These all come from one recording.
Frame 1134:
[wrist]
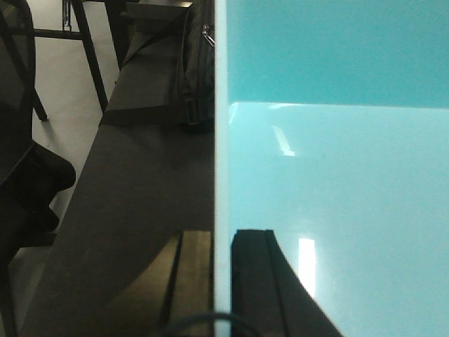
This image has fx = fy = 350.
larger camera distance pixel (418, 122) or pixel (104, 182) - pixel (104, 182)
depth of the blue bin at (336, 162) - 210mm
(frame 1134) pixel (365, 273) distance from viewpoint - 180mm
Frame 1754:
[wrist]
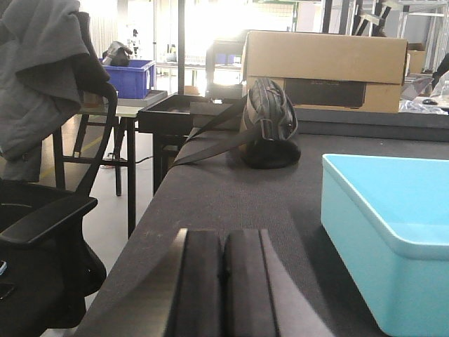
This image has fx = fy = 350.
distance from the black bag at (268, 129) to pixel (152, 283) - 628mm
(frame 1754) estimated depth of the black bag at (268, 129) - 696mm
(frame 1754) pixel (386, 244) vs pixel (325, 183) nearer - pixel (386, 244)
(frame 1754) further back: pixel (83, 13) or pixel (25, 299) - pixel (83, 13)
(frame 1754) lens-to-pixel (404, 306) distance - 282mm
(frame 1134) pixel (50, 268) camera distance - 458mm
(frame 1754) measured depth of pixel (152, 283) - 84mm
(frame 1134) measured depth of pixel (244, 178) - 202mm
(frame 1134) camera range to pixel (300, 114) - 227mm
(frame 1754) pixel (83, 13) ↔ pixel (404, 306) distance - 1081mm
